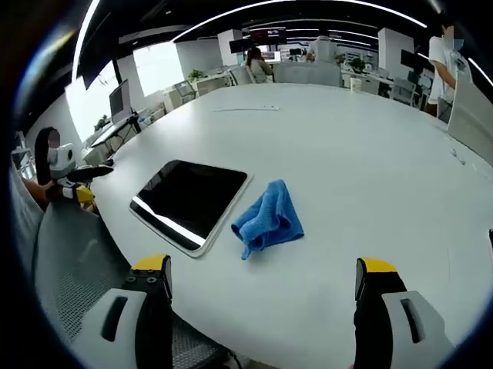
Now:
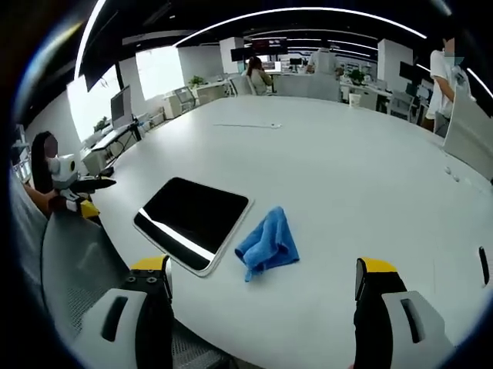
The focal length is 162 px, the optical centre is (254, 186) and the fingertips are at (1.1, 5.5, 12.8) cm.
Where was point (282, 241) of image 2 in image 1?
[283, 212]
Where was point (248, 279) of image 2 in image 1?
[245, 256]
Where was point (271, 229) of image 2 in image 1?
[272, 202]
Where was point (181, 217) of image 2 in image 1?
[177, 198]
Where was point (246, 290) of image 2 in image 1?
[244, 270]
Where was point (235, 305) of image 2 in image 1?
[231, 289]
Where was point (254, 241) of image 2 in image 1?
[253, 215]
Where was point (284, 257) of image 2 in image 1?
[286, 232]
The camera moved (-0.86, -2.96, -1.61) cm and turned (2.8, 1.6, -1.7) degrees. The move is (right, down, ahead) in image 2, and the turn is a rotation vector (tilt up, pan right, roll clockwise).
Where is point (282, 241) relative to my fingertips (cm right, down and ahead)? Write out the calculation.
Same point in image 1: (283, 212)
Lens distortion: too large to triangulate
Depth ≈ 20.5 cm
Right of the camera ≈ 3.6 cm
Down from the camera ≈ 7.3 cm
From the fingertips = (right, down, depth) − fingertips = (3.6, 7.3, 20.5) − (1.1, 5.5, 12.8) = (2.5, 1.8, 7.7) cm
If I closed now, would that point be between the fingertips? no
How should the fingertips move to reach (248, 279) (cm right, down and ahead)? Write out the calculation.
Same point in image 1: (245, 256)
Lens distortion: too large to triangulate
Depth ≈ 16.6 cm
Right of the camera ≈ -0.8 cm
Down from the camera ≈ 10.9 cm
From the fingertips = (right, down, depth) − fingertips = (-0.8, 10.9, 16.6) − (1.1, 5.5, 12.8) = (-1.9, 5.4, 3.8) cm
If I closed now, would that point be between the fingertips? no
